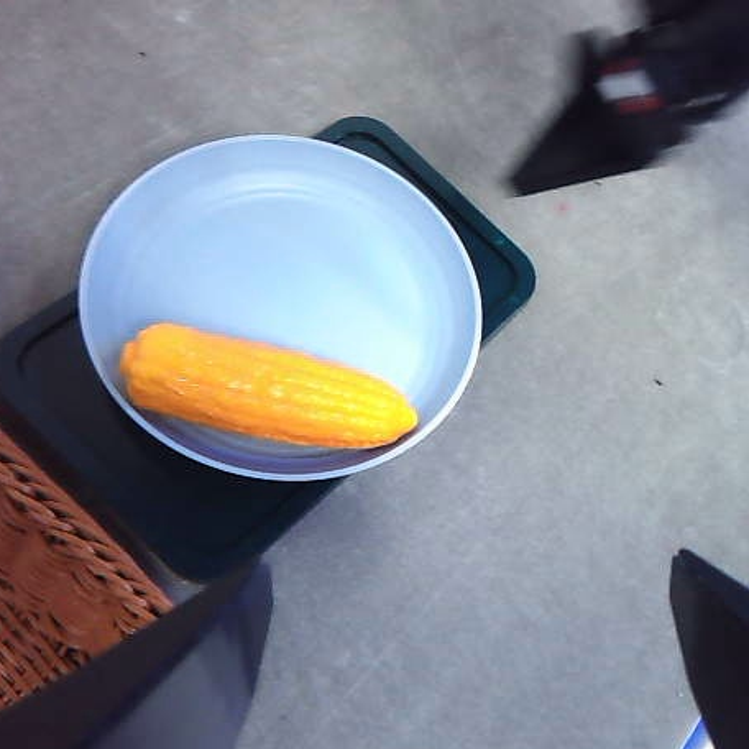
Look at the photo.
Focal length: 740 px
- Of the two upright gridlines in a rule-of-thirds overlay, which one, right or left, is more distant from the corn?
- right
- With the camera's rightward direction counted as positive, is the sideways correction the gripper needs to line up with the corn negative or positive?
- negative
